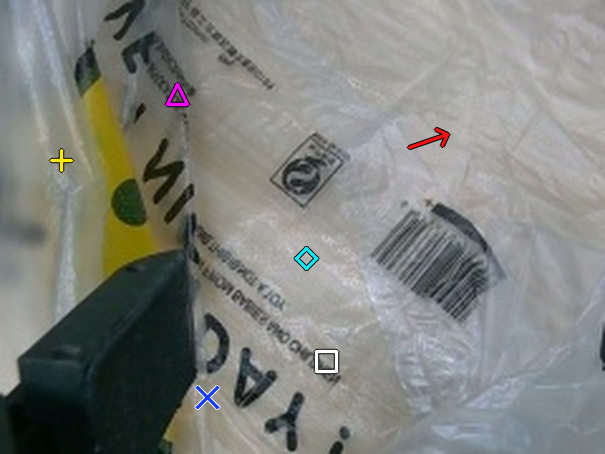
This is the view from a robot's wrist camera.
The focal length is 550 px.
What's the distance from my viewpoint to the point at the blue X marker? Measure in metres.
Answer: 0.154 meters
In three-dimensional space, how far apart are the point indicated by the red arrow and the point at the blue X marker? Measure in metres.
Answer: 0.107 meters
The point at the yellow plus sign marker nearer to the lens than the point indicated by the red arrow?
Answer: yes
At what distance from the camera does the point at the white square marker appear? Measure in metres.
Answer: 0.153 meters
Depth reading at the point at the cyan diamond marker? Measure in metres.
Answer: 0.163 meters
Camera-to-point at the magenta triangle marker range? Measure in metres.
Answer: 0.178 meters
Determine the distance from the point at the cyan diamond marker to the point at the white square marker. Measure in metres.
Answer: 0.031 meters
